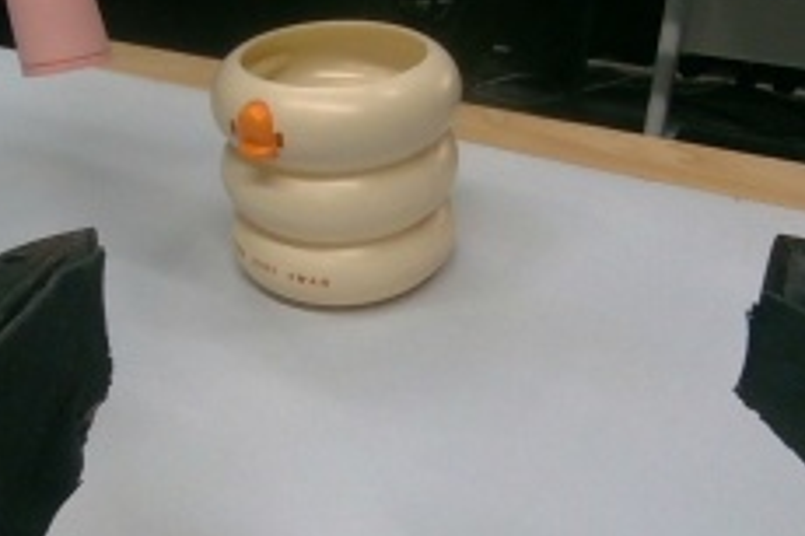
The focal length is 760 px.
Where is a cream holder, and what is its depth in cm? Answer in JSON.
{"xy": [337, 92], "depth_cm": 28.0}
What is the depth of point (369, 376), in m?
0.29
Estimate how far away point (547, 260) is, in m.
0.35
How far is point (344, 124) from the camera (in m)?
0.28
